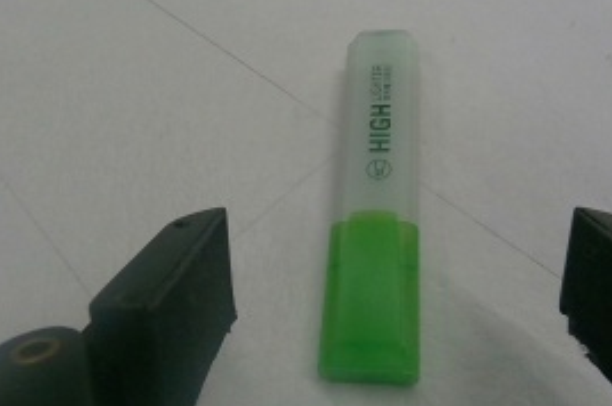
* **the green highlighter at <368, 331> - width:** 2.1 cm
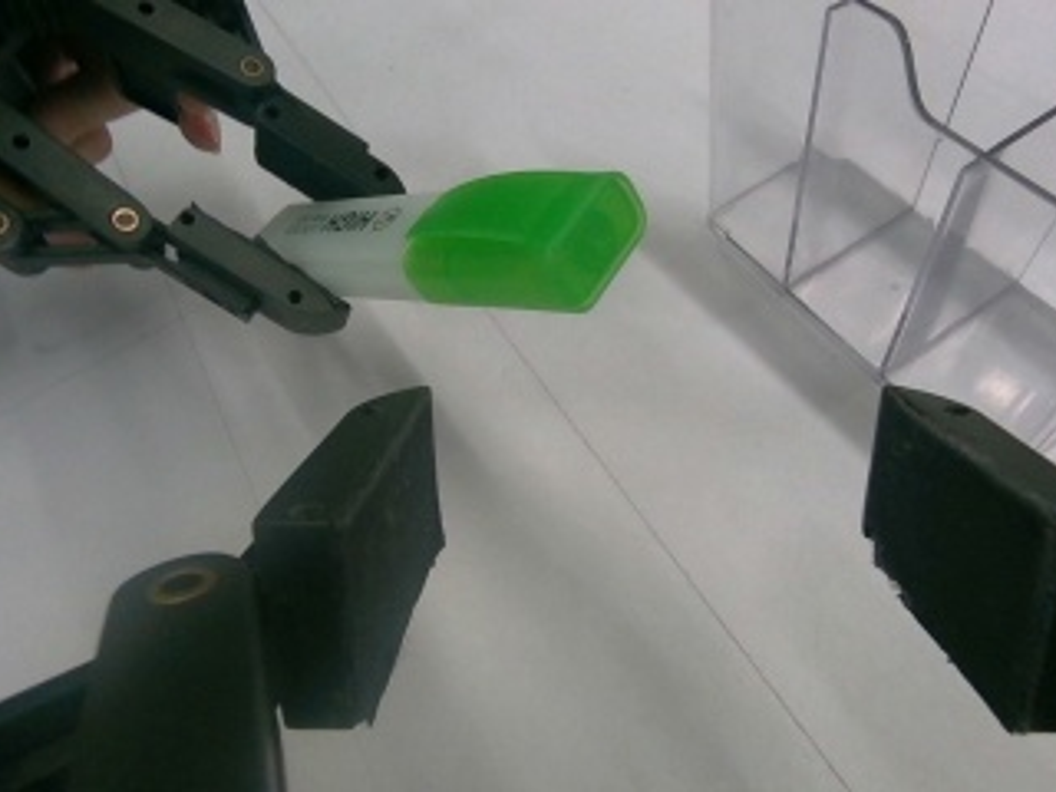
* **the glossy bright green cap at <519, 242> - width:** 2.3 cm
